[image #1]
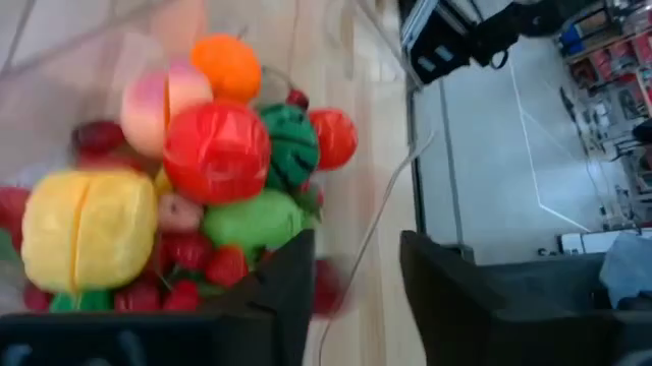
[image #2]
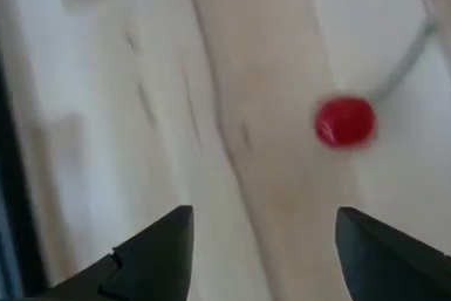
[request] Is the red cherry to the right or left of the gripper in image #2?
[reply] Right
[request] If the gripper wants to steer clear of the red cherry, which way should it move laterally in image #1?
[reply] Right
